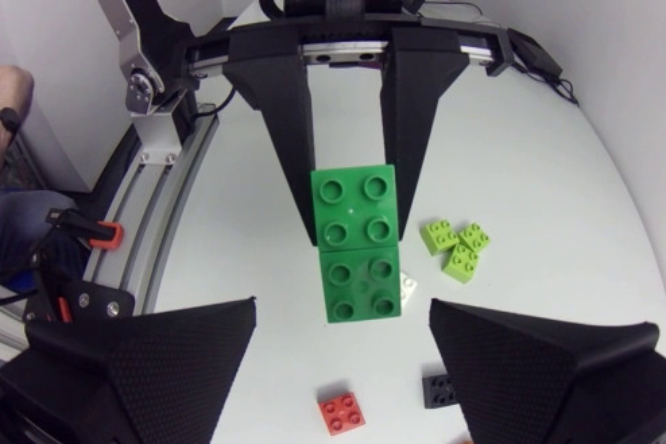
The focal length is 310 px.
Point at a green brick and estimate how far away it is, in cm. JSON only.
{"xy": [353, 190], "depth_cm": 11.3}
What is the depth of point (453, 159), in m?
0.42
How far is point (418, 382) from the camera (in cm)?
25.9
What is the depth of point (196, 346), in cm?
7.0
